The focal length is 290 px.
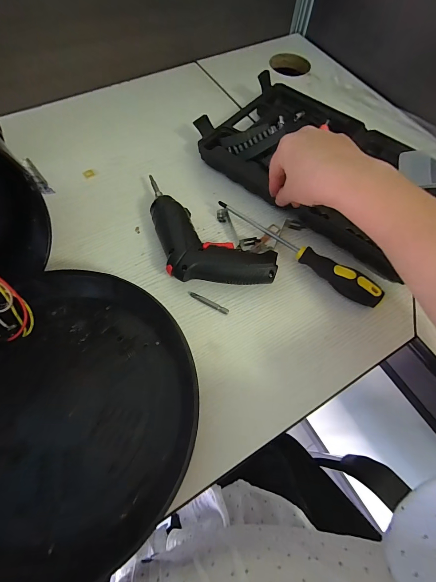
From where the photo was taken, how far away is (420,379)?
40.5 cm

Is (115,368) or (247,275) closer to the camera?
(115,368)

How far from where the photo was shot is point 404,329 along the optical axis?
1.081 ft

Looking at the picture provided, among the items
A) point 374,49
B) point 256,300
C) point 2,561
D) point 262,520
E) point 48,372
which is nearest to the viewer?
point 2,561

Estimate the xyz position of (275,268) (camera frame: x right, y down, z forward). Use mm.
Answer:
(64, -26, 324)

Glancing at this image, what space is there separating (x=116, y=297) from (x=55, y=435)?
13.9 cm

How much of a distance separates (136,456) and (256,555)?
0.12 meters

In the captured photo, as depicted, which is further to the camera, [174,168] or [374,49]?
[374,49]

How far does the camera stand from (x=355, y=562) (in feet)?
0.70

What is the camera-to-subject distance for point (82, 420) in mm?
266

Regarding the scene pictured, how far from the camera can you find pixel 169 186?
40.1cm

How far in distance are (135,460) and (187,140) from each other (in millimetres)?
434

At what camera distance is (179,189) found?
1.319 ft

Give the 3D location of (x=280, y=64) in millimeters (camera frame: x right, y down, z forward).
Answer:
(125, -455, 578)

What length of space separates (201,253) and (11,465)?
0.26 m

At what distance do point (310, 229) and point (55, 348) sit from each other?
33.1 centimetres

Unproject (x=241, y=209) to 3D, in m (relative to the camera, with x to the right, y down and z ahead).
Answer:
(0.033, -0.112, 0.397)

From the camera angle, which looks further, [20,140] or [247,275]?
[20,140]

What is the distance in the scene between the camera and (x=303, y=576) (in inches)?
8.03

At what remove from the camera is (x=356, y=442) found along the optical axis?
26.28 inches

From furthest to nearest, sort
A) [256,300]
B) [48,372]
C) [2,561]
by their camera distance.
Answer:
1. [256,300]
2. [48,372]
3. [2,561]

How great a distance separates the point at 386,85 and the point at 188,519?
810 millimetres

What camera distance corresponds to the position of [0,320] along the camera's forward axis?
0.27 m
